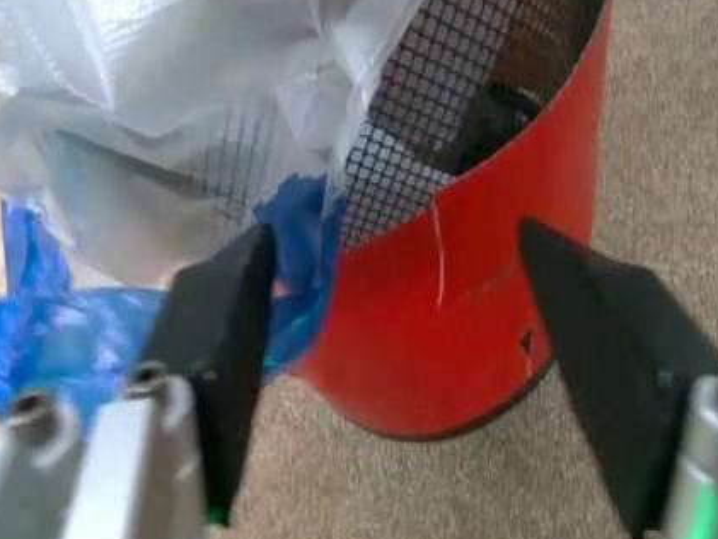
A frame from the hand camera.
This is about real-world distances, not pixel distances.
| d(pixel column 630, row 84, pixel column 655, row 79) | 17 millimeters. |
| camera range to pixel column 655, row 79 | 403 millimeters. |
| lens-to-pixel column 701, row 275 distance | 327 millimeters. |
| estimated depth of pixel column 335, row 498 | 369 millimeters. |
| 3D distance between pixel column 579, row 507 and pixel column 701, row 275 | 127 millimeters. |
| distance from pixel column 502, row 464 to pixel column 335, row 498 | 111 millimeters. |
| distance from camera to pixel column 502, row 464 | 330 millimeters. |
| depth reading for pixel column 630, row 84 | 412 millimeters. |
